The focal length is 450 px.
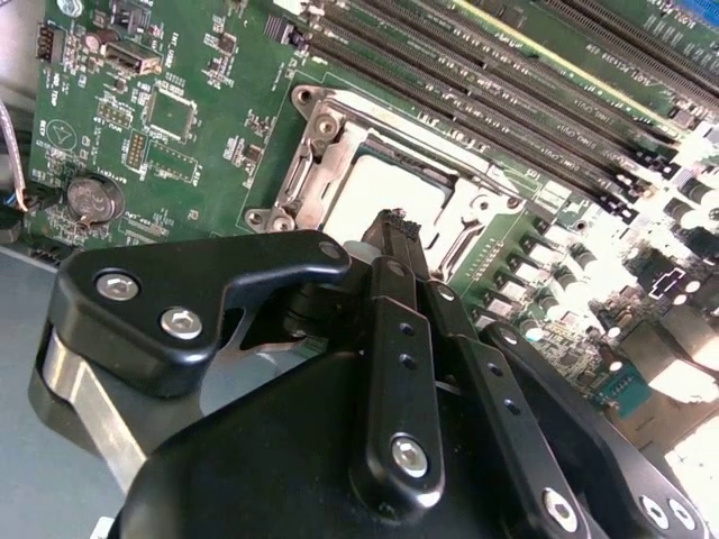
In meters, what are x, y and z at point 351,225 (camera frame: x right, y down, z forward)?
(-0.003, -0.017, 0.186)

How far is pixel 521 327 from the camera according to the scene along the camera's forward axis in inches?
8.38

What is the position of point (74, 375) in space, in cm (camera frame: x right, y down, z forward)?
(-4.7, 1.8, 7.3)

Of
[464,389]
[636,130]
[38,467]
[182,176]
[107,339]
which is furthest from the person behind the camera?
[182,176]

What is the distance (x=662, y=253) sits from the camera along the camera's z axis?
19.2 centimetres

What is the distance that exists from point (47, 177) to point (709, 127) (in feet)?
0.882

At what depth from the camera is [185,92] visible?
6.69 inches

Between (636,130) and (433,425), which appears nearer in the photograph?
(433,425)

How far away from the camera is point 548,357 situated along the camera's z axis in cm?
22.5

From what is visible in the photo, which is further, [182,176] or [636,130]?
[182,176]

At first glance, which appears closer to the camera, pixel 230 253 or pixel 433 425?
pixel 433 425

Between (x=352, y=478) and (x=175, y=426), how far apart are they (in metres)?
0.028

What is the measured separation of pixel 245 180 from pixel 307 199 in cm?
2.8

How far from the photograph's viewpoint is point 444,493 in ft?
0.229

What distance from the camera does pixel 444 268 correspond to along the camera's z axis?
0.660 feet

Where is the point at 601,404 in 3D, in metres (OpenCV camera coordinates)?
(0.130, 0.073, 0.235)

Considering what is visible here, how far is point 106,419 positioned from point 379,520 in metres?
0.044

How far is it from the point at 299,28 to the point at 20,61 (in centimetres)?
12.3

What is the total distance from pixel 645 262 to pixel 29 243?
0.280 m

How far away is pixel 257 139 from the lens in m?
0.178

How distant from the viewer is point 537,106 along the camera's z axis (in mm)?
162

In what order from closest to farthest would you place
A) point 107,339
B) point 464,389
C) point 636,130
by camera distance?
point 107,339 → point 464,389 → point 636,130

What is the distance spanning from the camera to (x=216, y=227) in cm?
19.8
